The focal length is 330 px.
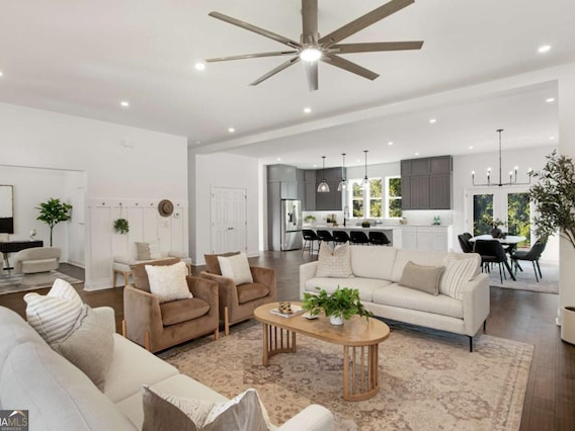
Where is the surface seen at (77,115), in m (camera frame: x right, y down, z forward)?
(-3.72, -1.77, 5.80)

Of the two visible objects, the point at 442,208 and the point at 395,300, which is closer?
the point at 395,300

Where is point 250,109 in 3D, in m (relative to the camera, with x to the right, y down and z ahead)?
(-0.61, -1.76, 5.44)

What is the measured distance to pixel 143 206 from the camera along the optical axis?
669cm

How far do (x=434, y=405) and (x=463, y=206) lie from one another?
832 cm

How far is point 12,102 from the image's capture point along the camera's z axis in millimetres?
5098

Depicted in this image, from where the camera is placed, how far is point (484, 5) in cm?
266

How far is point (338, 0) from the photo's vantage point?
2595 mm

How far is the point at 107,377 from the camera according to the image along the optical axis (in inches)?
74.7

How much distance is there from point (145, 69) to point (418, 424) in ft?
14.3

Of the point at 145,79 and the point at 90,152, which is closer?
the point at 145,79

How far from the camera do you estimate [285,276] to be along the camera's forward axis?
696 centimetres

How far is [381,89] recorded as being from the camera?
453 centimetres

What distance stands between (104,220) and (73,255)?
12.5 feet

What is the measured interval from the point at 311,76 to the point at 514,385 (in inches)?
123

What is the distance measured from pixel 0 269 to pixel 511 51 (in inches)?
335

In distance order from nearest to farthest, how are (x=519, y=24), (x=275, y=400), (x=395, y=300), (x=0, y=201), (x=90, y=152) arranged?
(x=275, y=400) → (x=519, y=24) → (x=395, y=300) → (x=90, y=152) → (x=0, y=201)

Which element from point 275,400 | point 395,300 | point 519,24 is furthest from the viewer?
point 395,300

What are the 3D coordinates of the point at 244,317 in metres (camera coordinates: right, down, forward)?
(-0.53, 1.24, 3.99)

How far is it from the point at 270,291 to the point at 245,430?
131 inches

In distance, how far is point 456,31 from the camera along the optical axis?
3.04 metres

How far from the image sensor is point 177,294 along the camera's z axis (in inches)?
140

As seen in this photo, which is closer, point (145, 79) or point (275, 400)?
point (275, 400)
